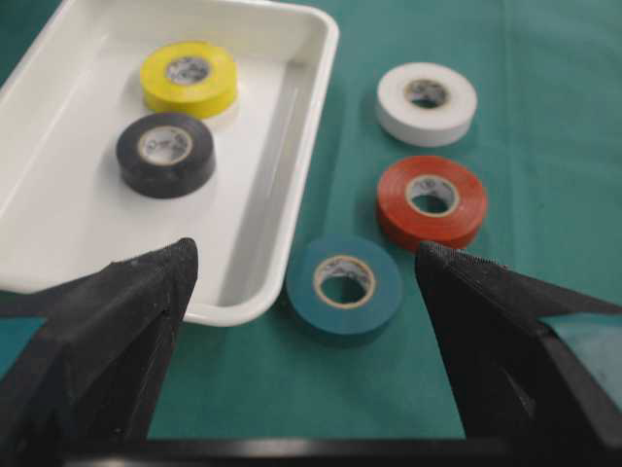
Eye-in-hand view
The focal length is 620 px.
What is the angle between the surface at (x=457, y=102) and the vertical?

87°

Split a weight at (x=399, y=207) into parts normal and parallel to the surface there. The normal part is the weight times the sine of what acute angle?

88°

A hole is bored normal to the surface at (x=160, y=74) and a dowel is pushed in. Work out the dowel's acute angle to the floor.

87°

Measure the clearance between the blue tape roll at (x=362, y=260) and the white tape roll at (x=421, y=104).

109 millimetres

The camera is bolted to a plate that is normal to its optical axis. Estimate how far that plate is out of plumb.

54°

